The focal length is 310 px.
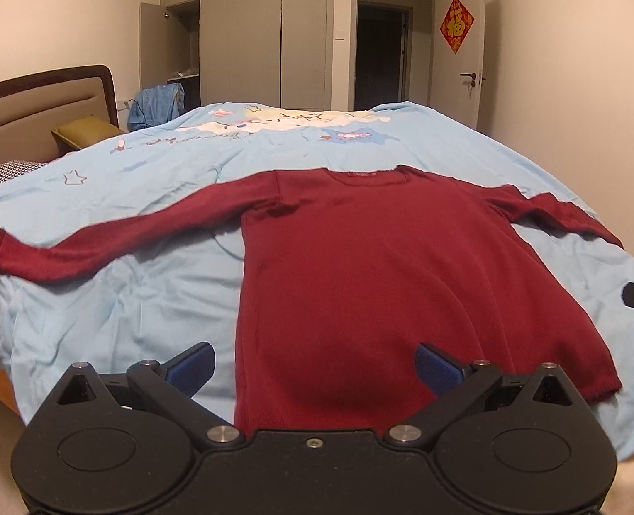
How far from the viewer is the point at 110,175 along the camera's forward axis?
642mm

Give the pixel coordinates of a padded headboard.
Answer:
[46,104]

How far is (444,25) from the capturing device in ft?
6.801

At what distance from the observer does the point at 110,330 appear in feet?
0.712

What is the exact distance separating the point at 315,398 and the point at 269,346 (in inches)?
2.04

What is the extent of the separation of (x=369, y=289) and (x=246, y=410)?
15.1 centimetres

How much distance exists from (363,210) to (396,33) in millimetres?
4545

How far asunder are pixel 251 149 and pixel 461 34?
234.6 cm

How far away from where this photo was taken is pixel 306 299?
0.265m

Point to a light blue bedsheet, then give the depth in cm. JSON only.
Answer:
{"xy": [145, 283], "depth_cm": 28.4}

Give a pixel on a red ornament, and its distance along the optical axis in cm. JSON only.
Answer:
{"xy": [457, 24], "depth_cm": 188.5}

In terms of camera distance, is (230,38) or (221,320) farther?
(230,38)

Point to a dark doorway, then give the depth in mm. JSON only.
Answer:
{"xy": [381, 58], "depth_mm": 3734}

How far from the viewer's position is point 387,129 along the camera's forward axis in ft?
3.480

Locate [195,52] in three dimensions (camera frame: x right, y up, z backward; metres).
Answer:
(-1.413, 2.418, -2.858)

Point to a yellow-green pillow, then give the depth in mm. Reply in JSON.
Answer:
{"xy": [85, 133], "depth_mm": 1298}

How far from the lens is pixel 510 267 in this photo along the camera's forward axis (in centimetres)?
30.4

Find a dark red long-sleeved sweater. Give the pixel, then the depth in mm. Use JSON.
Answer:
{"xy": [374, 266], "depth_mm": 304}

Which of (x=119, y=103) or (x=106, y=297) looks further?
(x=119, y=103)

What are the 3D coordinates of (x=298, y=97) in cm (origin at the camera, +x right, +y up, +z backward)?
(-17.3, 155.4, -272.2)

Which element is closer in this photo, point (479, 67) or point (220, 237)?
point (220, 237)

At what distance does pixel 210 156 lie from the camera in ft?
2.313

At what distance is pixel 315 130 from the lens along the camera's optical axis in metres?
1.023
